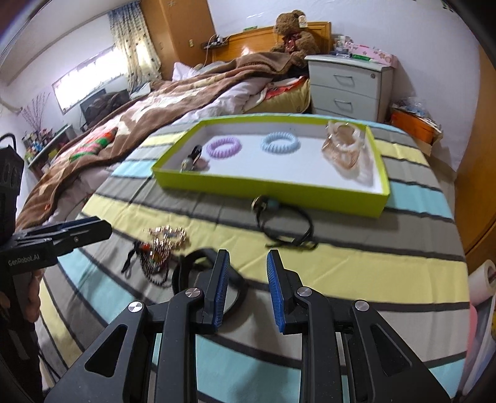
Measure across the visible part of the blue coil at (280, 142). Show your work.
Physical size ≈ 5.7 cm
Opposite edges: (260, 144), (300, 141)
Apparent size = sqrt((300 - 260)^2 + (144 - 141)^2) = 40 px
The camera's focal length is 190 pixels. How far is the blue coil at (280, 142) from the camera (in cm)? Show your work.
Distance from the camera = focal length * physical size / apparent size = 190 * 5.7 / 40 = 27.1 cm
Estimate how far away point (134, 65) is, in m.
1.675
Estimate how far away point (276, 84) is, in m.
0.843
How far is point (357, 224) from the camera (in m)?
0.159
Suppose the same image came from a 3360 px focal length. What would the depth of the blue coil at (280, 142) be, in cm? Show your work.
Distance from the camera = focal length * physical size / apparent size = 3360 * 5.7 / 40 = 478.8 cm
